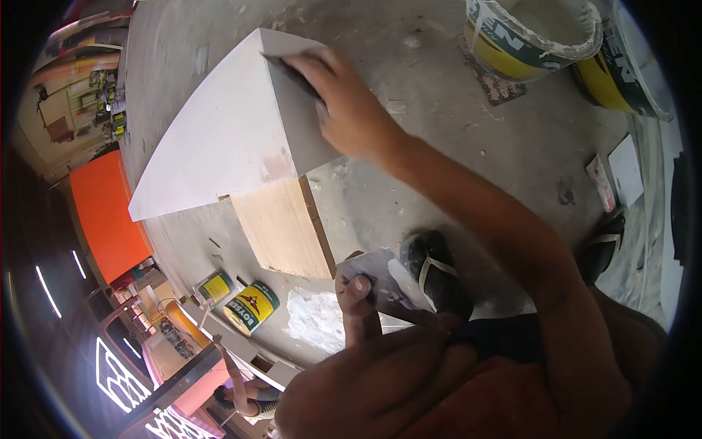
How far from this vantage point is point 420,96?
34.9 centimetres

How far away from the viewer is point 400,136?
0.745 feet

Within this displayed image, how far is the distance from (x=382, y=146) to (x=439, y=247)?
30.3 centimetres

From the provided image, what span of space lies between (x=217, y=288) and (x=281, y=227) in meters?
0.975

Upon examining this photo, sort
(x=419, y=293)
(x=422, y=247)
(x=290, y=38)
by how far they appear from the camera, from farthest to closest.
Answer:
(x=422, y=247), (x=290, y=38), (x=419, y=293)

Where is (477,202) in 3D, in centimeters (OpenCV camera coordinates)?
(13.1, -0.8, 20.1)

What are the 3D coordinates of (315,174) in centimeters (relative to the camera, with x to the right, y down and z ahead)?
(-7.6, -8.4, 51.8)

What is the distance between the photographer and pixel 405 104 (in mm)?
365

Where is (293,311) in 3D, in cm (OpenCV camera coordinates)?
(-22.9, 43.1, 86.8)

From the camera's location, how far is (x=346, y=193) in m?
0.508

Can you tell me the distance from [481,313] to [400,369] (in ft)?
1.173

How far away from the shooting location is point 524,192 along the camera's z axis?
312 millimetres

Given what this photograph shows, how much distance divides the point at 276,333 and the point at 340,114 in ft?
4.286

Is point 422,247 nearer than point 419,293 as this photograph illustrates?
No

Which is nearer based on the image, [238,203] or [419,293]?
[419,293]

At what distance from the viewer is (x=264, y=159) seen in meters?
0.246

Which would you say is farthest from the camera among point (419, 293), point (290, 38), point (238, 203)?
point (238, 203)

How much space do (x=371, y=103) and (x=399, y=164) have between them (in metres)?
0.071

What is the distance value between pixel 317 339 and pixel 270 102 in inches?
39.31

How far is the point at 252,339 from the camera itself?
1.544m

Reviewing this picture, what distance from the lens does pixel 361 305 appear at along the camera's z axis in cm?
24.8

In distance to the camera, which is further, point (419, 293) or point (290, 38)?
point (290, 38)

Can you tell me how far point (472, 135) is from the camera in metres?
0.333
